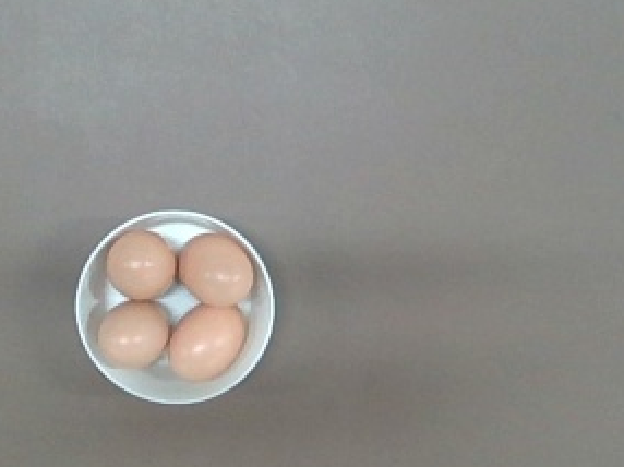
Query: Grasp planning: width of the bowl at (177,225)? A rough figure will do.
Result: 12 cm
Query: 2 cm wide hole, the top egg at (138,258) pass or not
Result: No
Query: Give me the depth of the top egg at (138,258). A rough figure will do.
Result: 50 cm
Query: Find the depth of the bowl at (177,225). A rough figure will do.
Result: 53 cm
